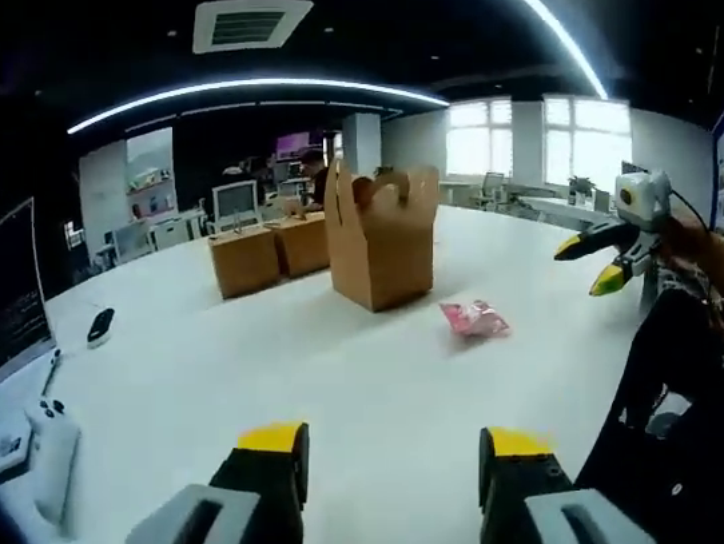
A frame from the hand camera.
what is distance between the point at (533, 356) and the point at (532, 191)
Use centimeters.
Around 494.4 centimeters, point to point.
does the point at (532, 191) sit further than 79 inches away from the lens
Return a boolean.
True
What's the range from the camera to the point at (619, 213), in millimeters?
Looks like 265 millimeters.
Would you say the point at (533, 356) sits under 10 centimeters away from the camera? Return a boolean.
False
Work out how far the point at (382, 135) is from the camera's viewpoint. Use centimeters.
The point at (382, 135) sits about 644.0 centimeters away.
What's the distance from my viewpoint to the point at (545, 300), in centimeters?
Depth: 30.9 centimeters.
